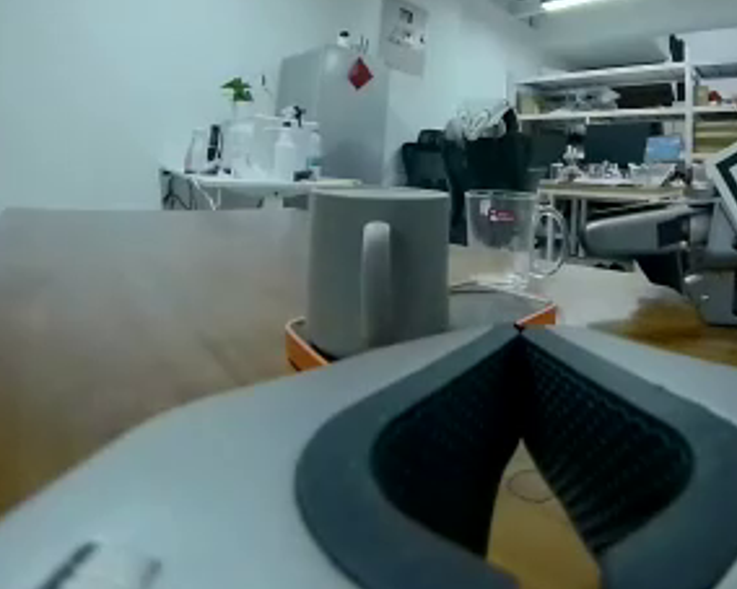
how far the point at (424,120) from the point at (468,53)
In feet, please. Tell me briefly.
About 3.2 feet, straight-line.
how far is it the point at (255,273) to the point at (564,190)
In feet, please. Tell me briefly.
9.2 feet or so.
Find the distance between the point at (278,125) and the camera. In feet, please. Tell me briefly.
Around 5.0 feet.
